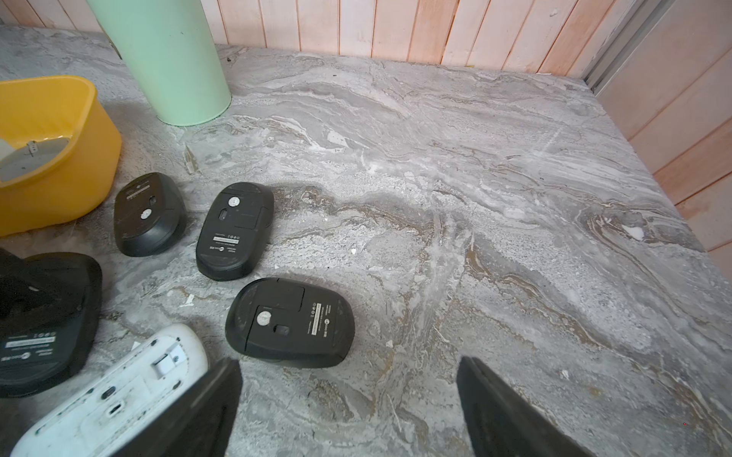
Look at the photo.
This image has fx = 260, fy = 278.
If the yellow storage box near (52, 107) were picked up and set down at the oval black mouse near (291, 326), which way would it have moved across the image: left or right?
right
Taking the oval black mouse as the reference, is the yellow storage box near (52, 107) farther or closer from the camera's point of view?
farther
